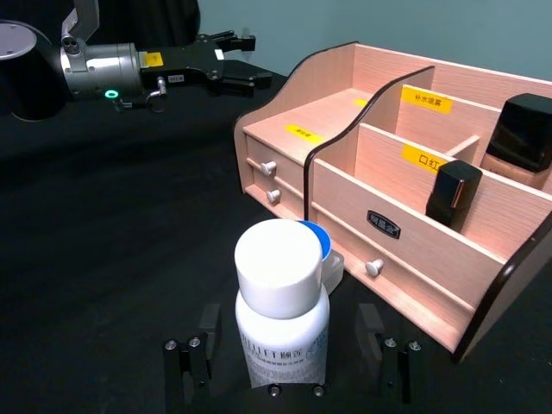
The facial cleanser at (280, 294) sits 12.6 centimeters from the camera.
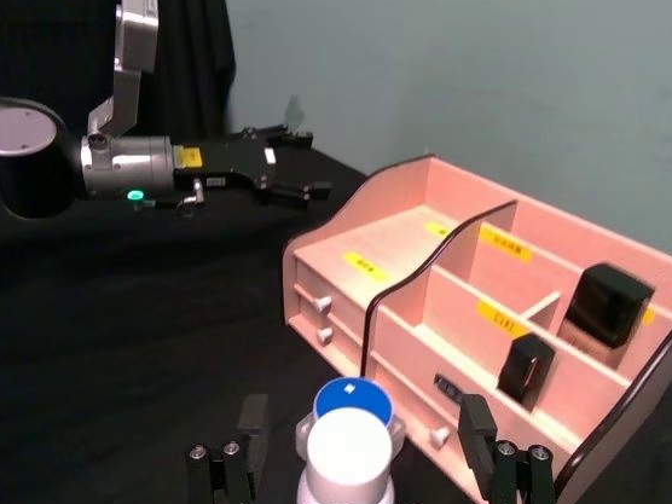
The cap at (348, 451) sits 18.9 centimeters from the camera.
